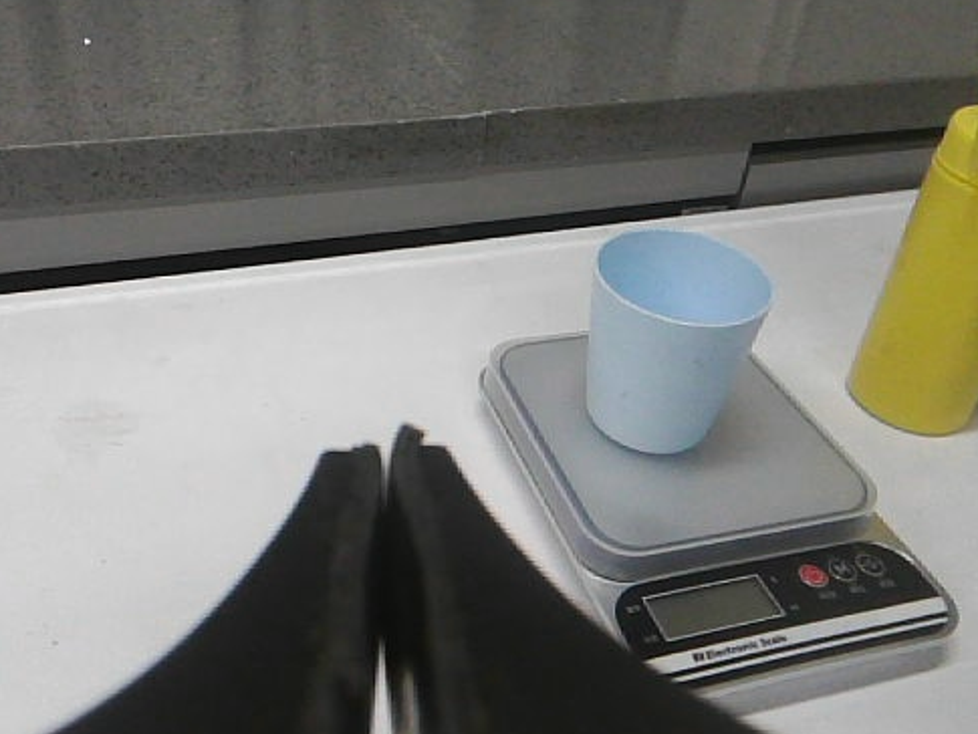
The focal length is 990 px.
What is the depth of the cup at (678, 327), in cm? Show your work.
True size ≈ 9.9 cm
Edges: (670, 452), (685, 233)
Apparent size = √((685 - 670)² + (452 - 233)²) = 220 px
Distance from the camera = focal length × true size / apparent size = 990 × 9.9 / 220 = 44.5 cm
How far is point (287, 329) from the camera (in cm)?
57.7
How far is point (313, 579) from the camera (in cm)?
8.8
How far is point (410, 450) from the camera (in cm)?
12.0
